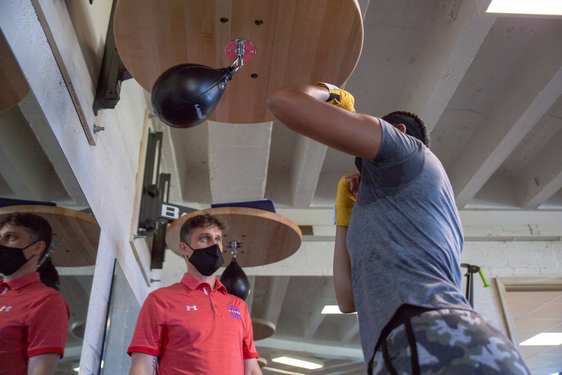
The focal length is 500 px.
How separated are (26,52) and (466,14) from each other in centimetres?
227

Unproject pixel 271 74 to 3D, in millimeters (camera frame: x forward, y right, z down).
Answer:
(1693, -31, -382)

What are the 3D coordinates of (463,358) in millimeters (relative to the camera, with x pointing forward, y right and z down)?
(753, 274, 258)

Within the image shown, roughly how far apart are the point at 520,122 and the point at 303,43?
8.18 ft

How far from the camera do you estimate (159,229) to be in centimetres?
359

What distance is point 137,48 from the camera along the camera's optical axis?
1548 millimetres

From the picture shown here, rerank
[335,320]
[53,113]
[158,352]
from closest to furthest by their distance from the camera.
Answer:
1. [53,113]
2. [158,352]
3. [335,320]

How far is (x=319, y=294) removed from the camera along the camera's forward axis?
5.00 m

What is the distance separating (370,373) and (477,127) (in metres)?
3.61

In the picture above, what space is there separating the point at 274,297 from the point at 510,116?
107 inches

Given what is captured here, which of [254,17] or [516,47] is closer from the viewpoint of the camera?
[254,17]

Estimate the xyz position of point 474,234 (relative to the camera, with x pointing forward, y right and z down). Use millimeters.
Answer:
(4809, 1853, 453)

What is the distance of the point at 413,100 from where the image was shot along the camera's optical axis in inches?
137

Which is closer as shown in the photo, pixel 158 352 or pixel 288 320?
pixel 158 352

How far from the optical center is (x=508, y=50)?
11.1 ft

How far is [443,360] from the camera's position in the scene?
760 millimetres

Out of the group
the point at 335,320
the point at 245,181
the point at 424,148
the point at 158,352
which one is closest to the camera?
the point at 424,148

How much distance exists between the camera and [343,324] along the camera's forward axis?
5.45 metres

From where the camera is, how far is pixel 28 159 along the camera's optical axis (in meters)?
1.19

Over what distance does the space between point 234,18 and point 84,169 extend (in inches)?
29.3

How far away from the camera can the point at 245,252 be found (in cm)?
313

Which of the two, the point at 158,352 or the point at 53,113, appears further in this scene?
the point at 158,352

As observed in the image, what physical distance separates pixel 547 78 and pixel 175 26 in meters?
2.58
